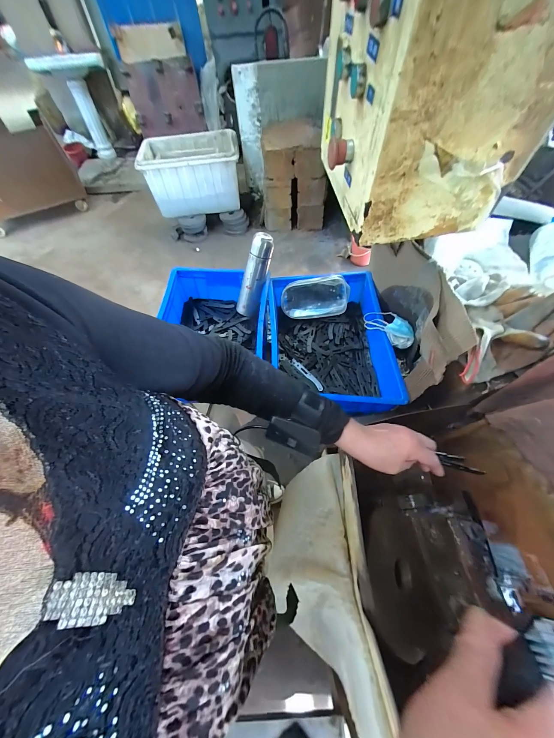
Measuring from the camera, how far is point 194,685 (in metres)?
0.153

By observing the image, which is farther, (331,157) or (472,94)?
(331,157)

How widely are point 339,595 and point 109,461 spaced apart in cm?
45.1

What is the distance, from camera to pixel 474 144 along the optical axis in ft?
0.978

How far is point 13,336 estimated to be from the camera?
0.142m

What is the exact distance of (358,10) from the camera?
0.282 metres

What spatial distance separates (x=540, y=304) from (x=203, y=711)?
0.628 m

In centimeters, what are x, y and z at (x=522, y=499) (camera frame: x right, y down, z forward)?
(35.3, 18.7, 36.3)

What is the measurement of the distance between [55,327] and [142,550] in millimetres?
154

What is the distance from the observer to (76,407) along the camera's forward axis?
153 mm

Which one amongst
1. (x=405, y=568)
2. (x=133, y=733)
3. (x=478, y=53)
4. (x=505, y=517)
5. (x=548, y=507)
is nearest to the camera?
(x=133, y=733)

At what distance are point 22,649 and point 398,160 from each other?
49.3 centimetres

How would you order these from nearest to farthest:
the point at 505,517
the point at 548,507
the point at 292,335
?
the point at 548,507 < the point at 505,517 < the point at 292,335

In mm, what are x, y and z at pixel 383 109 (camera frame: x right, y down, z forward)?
(116, -283, 276)

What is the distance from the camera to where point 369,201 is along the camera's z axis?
34.3cm

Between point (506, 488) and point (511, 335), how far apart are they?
23.9cm

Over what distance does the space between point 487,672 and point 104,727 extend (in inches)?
9.42

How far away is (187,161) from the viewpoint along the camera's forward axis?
161.3 cm

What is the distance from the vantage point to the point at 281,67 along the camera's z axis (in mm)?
1197

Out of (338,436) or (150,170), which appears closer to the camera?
(338,436)

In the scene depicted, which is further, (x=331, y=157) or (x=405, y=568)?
(x=405, y=568)

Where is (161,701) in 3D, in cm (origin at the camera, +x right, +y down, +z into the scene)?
(-6.5, 18.8, 14.3)

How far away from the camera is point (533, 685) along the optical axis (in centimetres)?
16.2
